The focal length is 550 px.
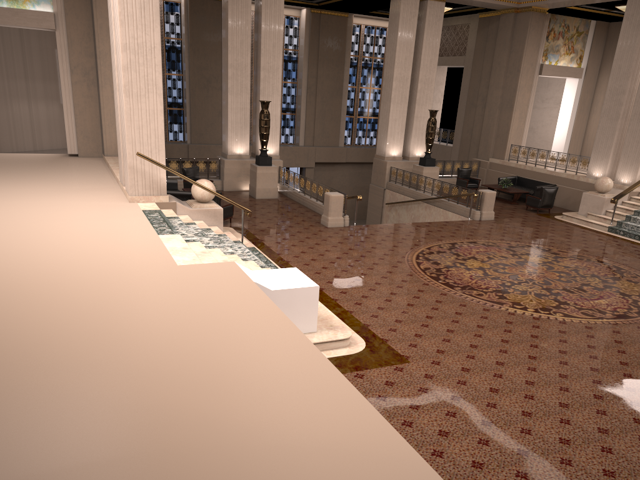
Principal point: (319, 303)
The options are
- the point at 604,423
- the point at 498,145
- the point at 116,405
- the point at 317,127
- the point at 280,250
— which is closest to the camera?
the point at 116,405

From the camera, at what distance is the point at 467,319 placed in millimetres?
8681

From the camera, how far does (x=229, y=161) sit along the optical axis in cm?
1725

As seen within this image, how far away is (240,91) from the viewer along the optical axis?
16896 mm

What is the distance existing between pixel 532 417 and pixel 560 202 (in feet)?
47.3

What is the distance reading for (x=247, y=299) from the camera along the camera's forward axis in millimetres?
6239

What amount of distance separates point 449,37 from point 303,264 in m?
17.5

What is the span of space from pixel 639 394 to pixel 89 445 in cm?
627

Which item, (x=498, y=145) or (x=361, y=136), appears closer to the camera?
(x=498, y=145)

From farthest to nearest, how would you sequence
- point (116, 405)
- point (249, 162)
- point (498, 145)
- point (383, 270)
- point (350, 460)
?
point (498, 145), point (249, 162), point (383, 270), point (116, 405), point (350, 460)

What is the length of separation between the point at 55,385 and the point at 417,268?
800 centimetres

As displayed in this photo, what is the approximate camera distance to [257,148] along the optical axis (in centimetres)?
1791

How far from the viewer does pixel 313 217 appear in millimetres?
14729

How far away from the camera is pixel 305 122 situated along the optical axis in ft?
82.2

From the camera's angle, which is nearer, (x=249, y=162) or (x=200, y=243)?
(x=200, y=243)

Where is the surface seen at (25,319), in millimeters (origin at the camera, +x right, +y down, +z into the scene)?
(-2870, 155, 5374)

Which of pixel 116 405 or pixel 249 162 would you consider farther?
pixel 249 162

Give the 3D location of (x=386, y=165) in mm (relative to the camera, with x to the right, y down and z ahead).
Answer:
(2371, -4912, 19615)

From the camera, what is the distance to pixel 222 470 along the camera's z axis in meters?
3.46

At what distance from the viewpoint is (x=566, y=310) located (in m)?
9.35

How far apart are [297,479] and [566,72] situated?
23028 mm

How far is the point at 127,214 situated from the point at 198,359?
5.72 m

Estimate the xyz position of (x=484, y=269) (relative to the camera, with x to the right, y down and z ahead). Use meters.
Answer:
(3.37, -0.69, 11.28)
